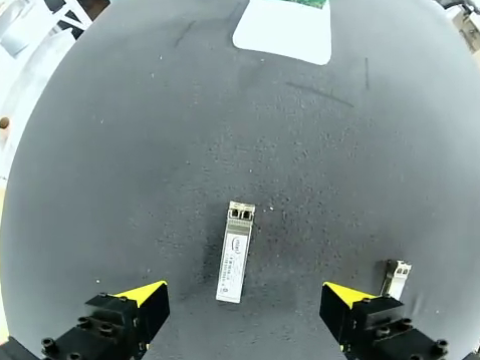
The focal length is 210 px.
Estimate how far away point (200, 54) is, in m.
0.135
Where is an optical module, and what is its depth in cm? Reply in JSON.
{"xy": [234, 251], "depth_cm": 11.4}
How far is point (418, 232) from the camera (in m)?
0.121
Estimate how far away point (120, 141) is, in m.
0.130
